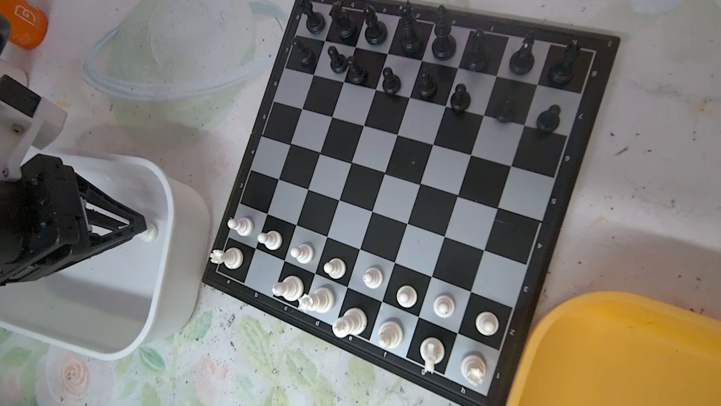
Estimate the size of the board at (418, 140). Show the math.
True size ~ 28.7 cm
Edges: (349, 351), (462, 9)
Size in the image = sqrt((462 - 349)**2 + (351 - 9)**2) = 360 px
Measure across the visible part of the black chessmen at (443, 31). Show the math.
True size ~ 4.1 cm
Edges: (443, 6), (443, 60)
Size in the image = 60 - 6 = 54 px
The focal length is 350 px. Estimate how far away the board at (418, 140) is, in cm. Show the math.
Distance = focal length * true size / size in the image = 350 * 28.7 / 360 = 27.9 cm
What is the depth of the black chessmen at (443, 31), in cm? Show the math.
Distance = focal length * true size / size in the image = 350 * 4.1 / 54 = 26.6 cm
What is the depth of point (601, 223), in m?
0.270
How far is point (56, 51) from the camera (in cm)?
44.9
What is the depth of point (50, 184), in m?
0.246
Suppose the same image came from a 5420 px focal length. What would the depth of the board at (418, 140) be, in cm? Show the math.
Distance = focal length * true size / size in the image = 5420 * 28.7 / 360 = 432.1 cm
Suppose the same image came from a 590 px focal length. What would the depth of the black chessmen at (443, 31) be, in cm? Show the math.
Distance = focal length * true size / size in the image = 590 * 4.1 / 54 = 44.8 cm
